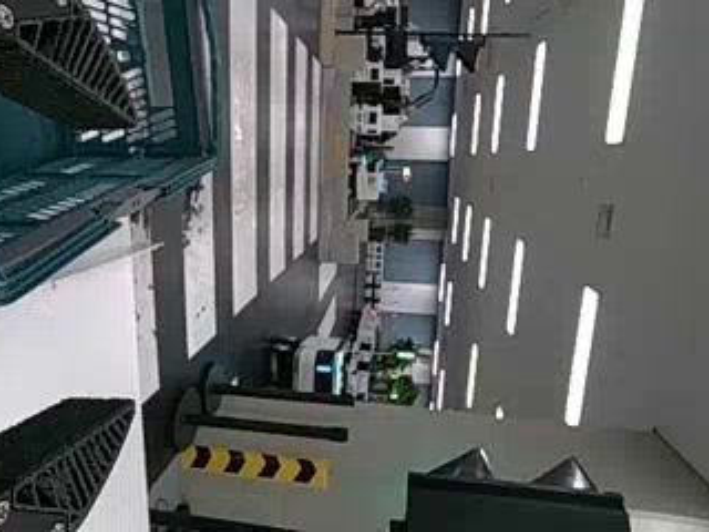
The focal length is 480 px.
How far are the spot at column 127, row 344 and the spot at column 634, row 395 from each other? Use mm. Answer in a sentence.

Measured point to point, the spot at column 127, row 344 and the spot at column 634, row 395 are 3490 millimetres apart.

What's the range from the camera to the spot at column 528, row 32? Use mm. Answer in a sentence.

Relative to the camera, the spot at column 528, row 32 sits at a depth of 6402 millimetres.

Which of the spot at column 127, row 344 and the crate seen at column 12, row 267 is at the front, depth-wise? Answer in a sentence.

Between the spot at column 127, row 344 and the crate seen at column 12, row 267, the one closer to the camera is the crate seen at column 12, row 267.

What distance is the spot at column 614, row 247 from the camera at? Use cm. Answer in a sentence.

In this image, the depth of the spot at column 614, row 247 is roughly 372.1 centimetres.

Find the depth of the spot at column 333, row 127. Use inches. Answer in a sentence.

Measured from the camera, the spot at column 333, row 127 is 274.2 inches away.

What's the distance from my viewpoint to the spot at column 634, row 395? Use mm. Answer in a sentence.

The spot at column 634, row 395 is at a depth of 3272 millimetres.

